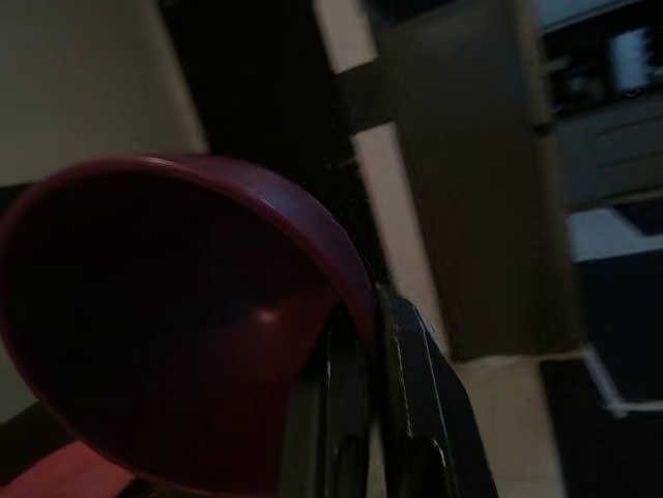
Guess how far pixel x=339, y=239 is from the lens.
~3.3 inches.
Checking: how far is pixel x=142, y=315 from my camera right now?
~4.9 inches.
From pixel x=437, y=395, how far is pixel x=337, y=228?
~1.5 inches.
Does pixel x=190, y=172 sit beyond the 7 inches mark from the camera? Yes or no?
No.
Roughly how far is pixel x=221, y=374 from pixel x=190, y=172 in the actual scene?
~3.0 inches.
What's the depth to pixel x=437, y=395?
~2.7 inches.
